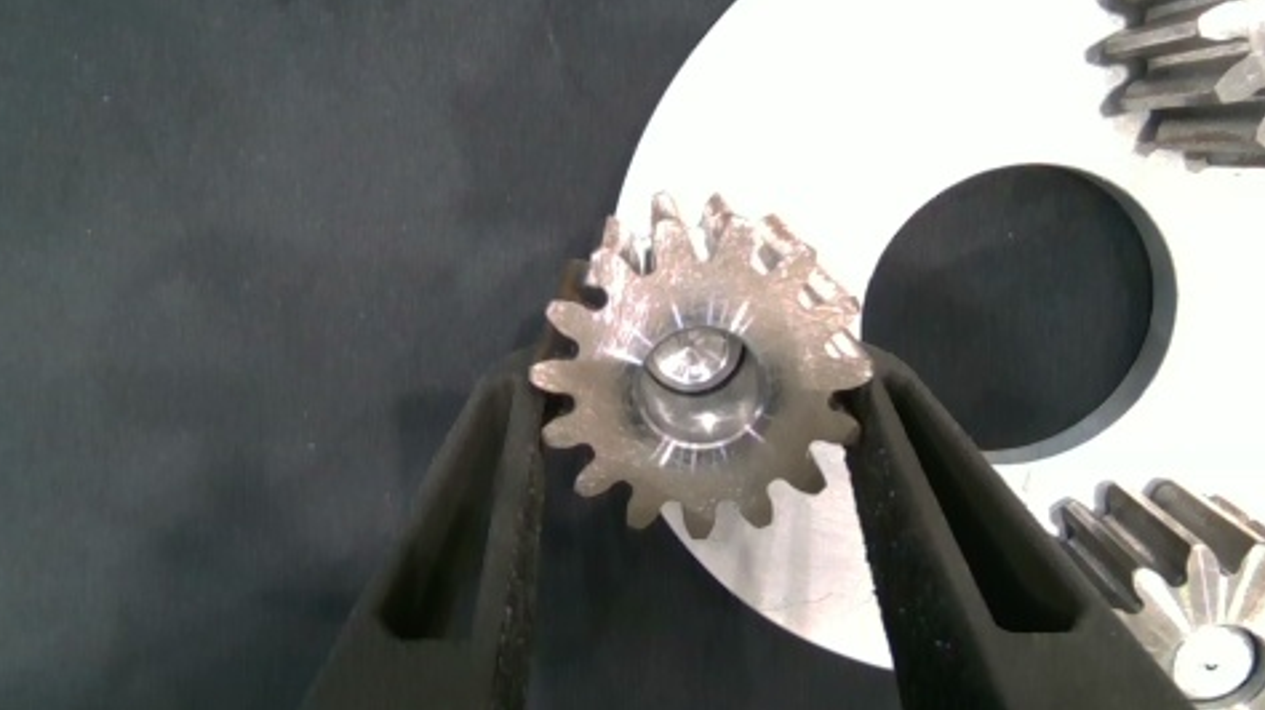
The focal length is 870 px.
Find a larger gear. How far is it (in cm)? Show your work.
Pixel: (719, 356)
Opposite edges: (628, 485), (791, 234)
Size in the image = sqrt((791 - 628)^2 + (485 - 234)^2) = 299 px
Physical size ≈ 3.8 cm
Depth = focal length * physical size / size in the image = 870 * 3.8 / 299 = 11.1 cm
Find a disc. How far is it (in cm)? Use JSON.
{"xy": [892, 76], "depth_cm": 13.3}
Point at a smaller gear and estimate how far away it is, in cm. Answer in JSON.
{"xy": [1234, 609], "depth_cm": 12.6}
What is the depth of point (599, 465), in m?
0.111
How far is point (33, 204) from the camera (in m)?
0.160
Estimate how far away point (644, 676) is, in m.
0.179
